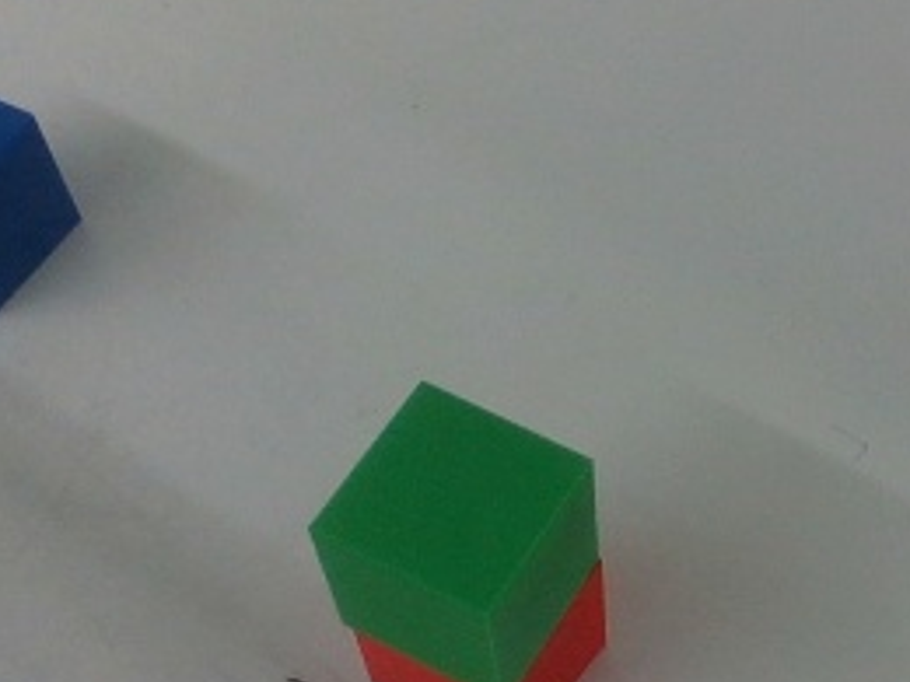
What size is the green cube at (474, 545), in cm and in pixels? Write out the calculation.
Physical span ~ 6.6 cm
Edge pixels: (346, 480), (571, 595)
Span in the image = sqrt((571 - 346)**2 + (595 - 480)**2) = 253 px
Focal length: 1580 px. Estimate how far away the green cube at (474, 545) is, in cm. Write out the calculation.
Depth = focal length * physical span / span in the image = 1580 * 6.6 / 253 = 41.2 cm
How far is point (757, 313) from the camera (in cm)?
54.9
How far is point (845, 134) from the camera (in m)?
0.599
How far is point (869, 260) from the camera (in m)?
0.562
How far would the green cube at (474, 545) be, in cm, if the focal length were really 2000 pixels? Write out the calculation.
Depth = focal length * physical span / span in the image = 2000 * 6.6 / 253 = 52.2 cm
